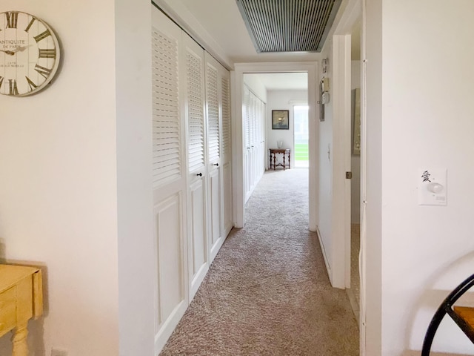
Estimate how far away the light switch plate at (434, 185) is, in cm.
116.4
